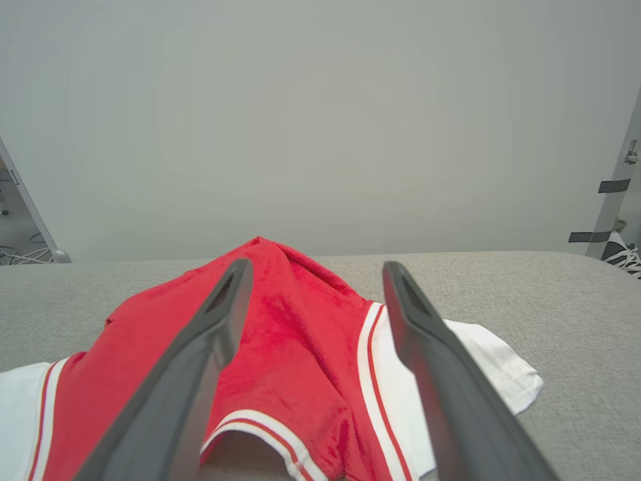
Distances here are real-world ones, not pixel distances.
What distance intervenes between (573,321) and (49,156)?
922 millimetres

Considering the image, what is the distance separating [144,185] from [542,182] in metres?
0.74

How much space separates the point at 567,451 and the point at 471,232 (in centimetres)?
44.1

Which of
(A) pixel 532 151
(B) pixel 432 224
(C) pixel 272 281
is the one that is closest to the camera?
(C) pixel 272 281

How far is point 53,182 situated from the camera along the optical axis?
69.0 cm

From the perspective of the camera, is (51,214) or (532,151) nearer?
(532,151)

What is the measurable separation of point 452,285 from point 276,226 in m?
0.38

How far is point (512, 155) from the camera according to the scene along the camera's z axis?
527 millimetres

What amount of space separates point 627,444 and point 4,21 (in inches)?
38.40

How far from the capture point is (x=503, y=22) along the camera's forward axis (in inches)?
17.45

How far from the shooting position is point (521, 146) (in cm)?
51.8

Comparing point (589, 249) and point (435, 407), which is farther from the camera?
point (589, 249)

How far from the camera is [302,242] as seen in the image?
66.2cm

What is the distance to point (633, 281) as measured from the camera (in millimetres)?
371

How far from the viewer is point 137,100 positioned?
0.57 meters

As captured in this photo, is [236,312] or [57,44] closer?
[236,312]

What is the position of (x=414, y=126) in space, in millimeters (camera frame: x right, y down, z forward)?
(151, -181, 526)

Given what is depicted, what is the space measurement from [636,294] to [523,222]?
25.4cm

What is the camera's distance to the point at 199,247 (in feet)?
2.34

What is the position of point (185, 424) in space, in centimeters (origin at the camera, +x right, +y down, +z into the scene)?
(-2.6, 3.5, 6.1)

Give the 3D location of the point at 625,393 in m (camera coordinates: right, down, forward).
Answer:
(0.220, 0.110, 0.234)

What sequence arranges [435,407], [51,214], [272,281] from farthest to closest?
[51,214] → [272,281] → [435,407]

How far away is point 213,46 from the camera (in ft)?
1.67
